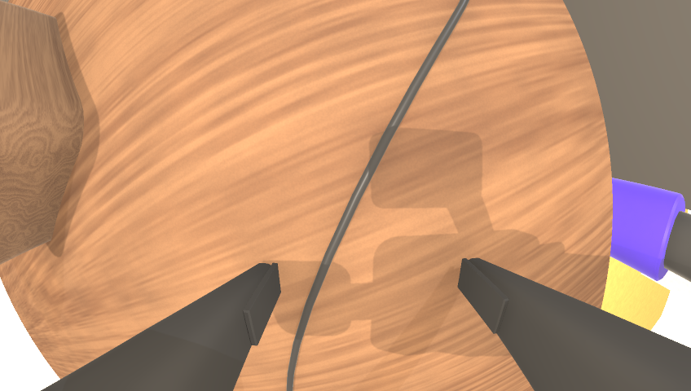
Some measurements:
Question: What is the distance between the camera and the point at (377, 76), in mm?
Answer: Around 84 mm.

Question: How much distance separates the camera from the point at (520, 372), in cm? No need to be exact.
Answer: About 12 cm.

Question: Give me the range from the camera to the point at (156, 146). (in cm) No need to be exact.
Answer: It's roughly 9 cm from the lens.

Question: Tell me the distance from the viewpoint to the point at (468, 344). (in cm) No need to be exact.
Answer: It's roughly 11 cm from the lens.

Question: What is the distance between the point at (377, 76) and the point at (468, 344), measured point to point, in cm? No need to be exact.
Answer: Approximately 14 cm.

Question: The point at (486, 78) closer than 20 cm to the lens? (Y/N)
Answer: Y.

